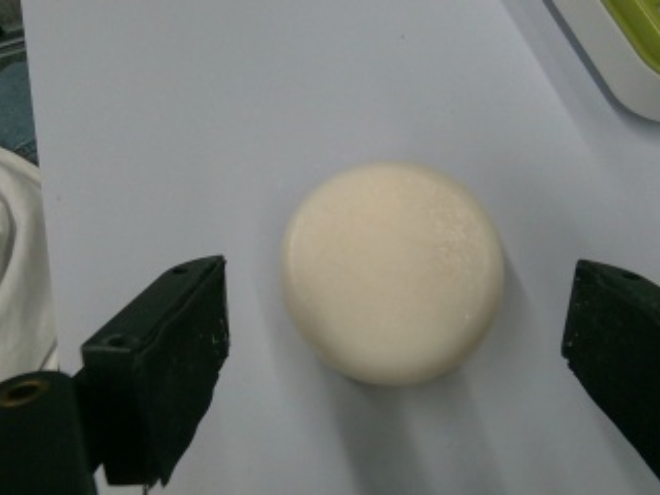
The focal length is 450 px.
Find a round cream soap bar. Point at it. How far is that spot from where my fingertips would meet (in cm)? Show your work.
Where the fingertips would meet: at (387, 273), depth ≈ 11.2 cm
Round cream soap bar: at (392, 271), depth ≈ 12.1 cm
Ahead = object depth - fingertip depth = 12.1 - 11.2 = 0.9 cm
Right of the fingertips ≈ 0.2 cm
Down from the fingertips ≈ 0.0 cm
Straight-line distance = √(ahead² + right² + down²) = √(0.9² + 0.2² + 0.0²) = 0.9 cm
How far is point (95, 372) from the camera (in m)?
0.06
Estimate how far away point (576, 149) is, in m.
0.17
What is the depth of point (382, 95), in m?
0.18
